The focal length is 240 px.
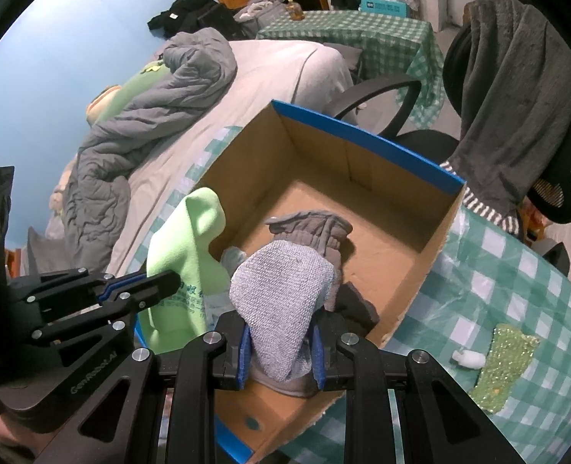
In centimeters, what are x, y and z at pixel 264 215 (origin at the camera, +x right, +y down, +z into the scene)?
(-2.9, -2.3, 32.5)

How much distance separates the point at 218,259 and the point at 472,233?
0.342 metres

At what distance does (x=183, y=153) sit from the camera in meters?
0.840

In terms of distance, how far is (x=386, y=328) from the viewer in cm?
14.8

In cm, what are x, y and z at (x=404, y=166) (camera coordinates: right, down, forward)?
(10.7, -5.9, 18.8)

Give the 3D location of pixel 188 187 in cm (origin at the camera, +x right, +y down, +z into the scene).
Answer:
(-17.5, -8.1, 39.7)

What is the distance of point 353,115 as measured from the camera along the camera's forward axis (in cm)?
110.2

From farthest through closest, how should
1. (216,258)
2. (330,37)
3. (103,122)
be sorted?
(330,37) → (103,122) → (216,258)

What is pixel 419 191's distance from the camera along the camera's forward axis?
200 mm

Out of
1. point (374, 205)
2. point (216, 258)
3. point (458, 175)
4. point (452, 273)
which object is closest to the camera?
point (452, 273)

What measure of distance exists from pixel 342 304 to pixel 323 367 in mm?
159

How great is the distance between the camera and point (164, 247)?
0.506ft

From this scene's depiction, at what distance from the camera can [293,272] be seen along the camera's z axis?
0.298ft

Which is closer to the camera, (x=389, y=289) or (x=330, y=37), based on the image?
(x=389, y=289)

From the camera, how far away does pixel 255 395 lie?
0.803 feet

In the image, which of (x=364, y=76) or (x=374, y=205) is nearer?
(x=374, y=205)

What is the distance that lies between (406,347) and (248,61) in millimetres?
1253

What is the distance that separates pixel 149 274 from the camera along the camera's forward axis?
5.73 inches

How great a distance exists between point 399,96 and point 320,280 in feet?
4.803

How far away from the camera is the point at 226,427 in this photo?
161 millimetres

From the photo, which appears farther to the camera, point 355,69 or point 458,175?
point 355,69

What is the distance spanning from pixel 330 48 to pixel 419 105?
2.024 feet

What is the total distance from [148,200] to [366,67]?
139.5 cm
